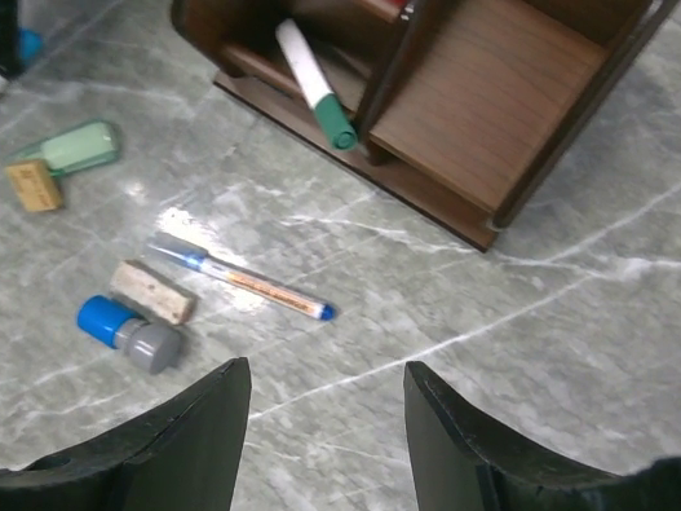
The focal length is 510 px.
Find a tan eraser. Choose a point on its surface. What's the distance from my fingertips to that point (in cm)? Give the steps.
Where the fingertips would meet: pixel (323, 371), depth ~ 14.9 cm
Tan eraser: pixel (135, 281), depth ~ 34.1 cm
Forward = object depth - fingertip depth = 34.1 - 14.9 = 19.2 cm
Right of the fingertips ~ -13.4 cm
Down from the fingertips ~ -3.6 cm
Total distance = sqrt(forward**2 + right**2 + down**2) = sqrt(19.2**2 + (-13.4)**2 + (-3.6)**2) = 23.7 cm
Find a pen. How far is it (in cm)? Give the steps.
Location: (169, 246)
Opposite edges: (150, 239), (335, 316)
Apparent span = sqrt((335 - 150)**2 + (316 - 239)**2) = 200 px
Real span ~ 13.7 cm
Distance from the camera = focal length * real span / apparent span = 510 * 13.7 / 200 = 34.9 cm
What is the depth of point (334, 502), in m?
0.35
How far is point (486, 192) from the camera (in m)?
0.23
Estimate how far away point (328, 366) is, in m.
0.34
